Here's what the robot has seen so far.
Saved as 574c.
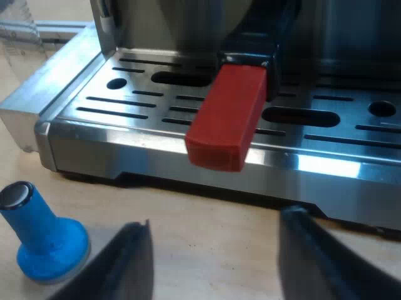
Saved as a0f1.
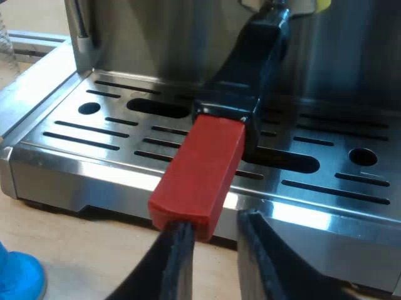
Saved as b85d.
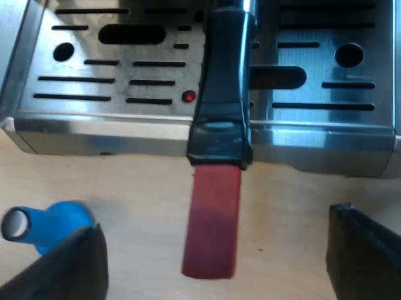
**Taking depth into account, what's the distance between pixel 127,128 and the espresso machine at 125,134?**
0.005 m

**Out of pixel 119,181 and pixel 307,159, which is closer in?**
Pixel 307,159

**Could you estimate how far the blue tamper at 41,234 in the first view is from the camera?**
0.255 m

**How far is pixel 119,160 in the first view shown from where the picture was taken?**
0.302 m

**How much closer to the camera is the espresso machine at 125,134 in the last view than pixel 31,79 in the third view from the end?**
0.094 m

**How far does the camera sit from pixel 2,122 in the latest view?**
0.311 m

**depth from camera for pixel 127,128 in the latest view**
0.286 m

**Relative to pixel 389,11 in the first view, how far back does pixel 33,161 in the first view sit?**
0.083 m

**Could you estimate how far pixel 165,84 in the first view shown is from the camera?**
0.336 m

